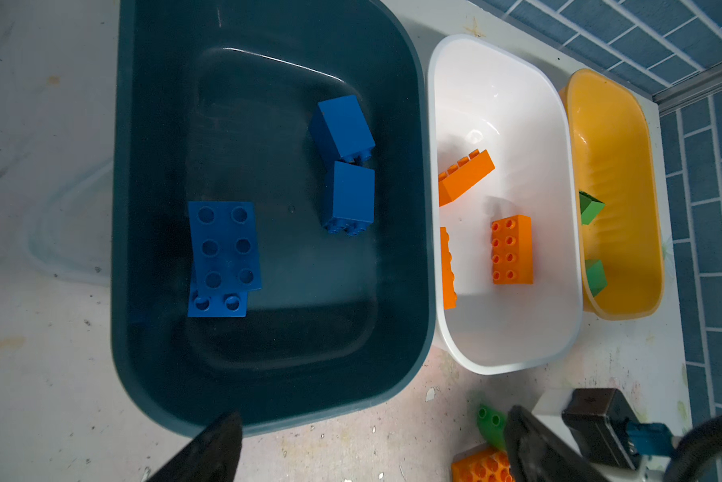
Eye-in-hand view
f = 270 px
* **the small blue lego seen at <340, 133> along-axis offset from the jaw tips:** 15.3 cm
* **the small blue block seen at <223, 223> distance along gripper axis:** 8.3 cm
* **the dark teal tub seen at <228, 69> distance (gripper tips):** 23.1 cm
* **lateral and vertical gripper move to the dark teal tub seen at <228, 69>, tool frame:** 10.1 cm to the left; 11.6 cm up
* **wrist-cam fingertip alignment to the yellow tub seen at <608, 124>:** 29.8 cm to the right; 8.0 cm up
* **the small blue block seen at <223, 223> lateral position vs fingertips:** 8.1 cm to the left
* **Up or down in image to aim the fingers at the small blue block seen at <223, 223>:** Up
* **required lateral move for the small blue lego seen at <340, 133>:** Left
